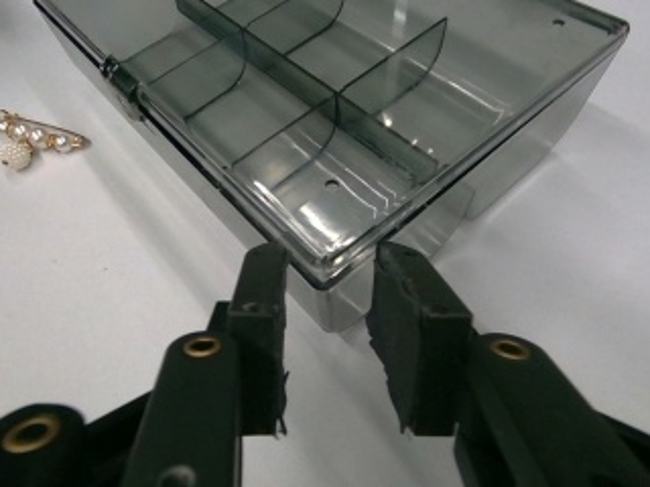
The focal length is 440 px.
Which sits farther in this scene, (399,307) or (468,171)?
(468,171)

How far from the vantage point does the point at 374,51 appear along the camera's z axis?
8.29 inches

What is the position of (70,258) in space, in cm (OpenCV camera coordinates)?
(-9.8, 0.6, 16.2)

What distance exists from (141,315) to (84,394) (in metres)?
0.030

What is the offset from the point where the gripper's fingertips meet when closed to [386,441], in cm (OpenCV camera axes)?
(1.9, 5.0, 1.4)

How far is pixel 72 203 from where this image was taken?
0.175 meters

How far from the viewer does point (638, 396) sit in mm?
131

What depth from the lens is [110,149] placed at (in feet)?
0.622

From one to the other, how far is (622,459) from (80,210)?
7.27 inches

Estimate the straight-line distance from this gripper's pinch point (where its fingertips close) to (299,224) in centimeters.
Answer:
5.4

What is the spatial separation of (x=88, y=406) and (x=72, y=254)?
0.060 m

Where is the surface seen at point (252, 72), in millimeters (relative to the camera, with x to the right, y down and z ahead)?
(-33, -79, 201)

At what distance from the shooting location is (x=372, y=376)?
5.36 inches

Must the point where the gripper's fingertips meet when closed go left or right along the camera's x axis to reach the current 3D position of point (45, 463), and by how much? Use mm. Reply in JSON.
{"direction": "left", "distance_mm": 31}

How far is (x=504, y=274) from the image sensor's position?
0.497ft

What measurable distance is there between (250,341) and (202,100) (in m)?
0.160

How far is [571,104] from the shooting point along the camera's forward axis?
0.485 ft

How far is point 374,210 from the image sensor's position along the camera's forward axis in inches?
6.52

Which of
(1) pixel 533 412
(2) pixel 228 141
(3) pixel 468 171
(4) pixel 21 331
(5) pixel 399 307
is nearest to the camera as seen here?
(1) pixel 533 412

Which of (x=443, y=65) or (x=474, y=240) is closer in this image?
(x=474, y=240)

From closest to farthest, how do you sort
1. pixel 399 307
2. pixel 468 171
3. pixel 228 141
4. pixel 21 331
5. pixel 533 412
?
pixel 533 412 → pixel 399 307 → pixel 468 171 → pixel 21 331 → pixel 228 141

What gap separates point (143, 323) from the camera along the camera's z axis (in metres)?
0.147

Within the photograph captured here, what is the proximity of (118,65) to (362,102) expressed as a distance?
0.307ft

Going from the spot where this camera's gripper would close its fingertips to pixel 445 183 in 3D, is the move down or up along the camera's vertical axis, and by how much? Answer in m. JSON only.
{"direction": "up", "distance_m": 0.022}

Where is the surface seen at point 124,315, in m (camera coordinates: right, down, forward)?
(-0.070, 0.025, 0.149)

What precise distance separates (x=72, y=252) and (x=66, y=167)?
0.047 metres
